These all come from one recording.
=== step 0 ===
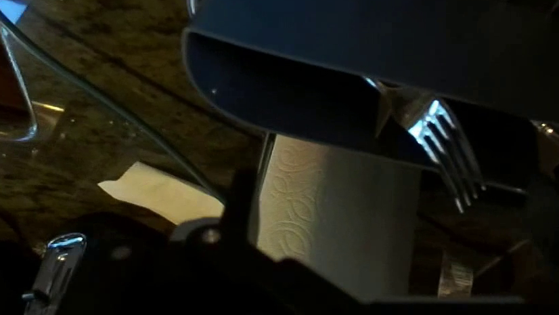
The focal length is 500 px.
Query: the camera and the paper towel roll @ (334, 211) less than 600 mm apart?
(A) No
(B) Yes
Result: (B)
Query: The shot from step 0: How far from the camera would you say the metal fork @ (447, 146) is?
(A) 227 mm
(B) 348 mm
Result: (A)
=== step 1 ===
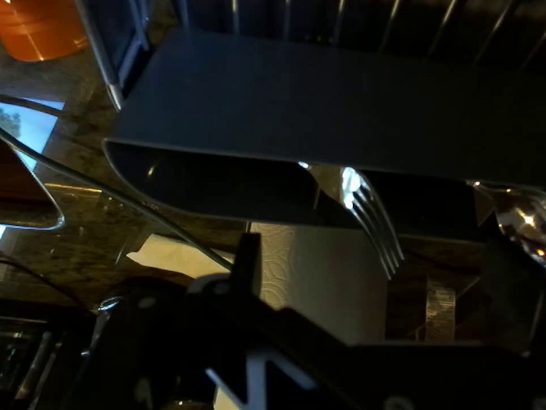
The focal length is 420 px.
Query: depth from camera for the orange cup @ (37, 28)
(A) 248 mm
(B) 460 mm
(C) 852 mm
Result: (A)
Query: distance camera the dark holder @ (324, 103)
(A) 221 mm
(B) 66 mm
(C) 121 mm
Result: (A)
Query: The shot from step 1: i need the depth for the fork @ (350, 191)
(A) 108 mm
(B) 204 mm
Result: (B)
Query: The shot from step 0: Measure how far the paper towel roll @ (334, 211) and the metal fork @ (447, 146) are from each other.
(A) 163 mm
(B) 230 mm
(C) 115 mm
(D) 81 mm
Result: (A)
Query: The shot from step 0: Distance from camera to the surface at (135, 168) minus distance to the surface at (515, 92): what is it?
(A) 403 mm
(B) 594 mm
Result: (A)
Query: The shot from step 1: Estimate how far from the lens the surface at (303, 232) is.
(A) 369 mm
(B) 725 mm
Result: (A)
